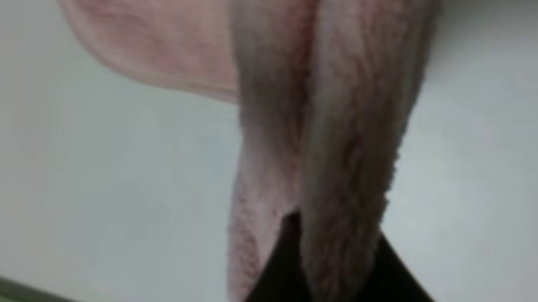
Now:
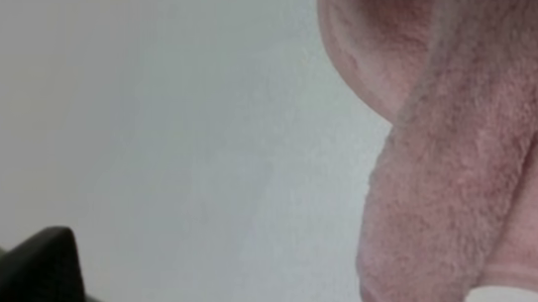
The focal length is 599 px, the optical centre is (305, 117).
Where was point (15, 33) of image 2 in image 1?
out of view
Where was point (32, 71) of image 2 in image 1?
out of view
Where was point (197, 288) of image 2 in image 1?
[14, 217]
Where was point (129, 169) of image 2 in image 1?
out of view
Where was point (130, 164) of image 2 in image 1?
out of view
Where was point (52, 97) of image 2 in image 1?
out of view
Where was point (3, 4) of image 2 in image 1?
out of view
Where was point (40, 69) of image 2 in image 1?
out of view
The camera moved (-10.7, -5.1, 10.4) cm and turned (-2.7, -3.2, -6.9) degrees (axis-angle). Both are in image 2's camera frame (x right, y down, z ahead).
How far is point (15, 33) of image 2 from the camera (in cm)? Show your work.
Same point in image 1: out of view, so can't triangulate
Depth ≈ 25.9 cm
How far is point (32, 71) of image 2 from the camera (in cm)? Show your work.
Same point in image 1: out of view, so can't triangulate
Depth ≈ 26.2 cm
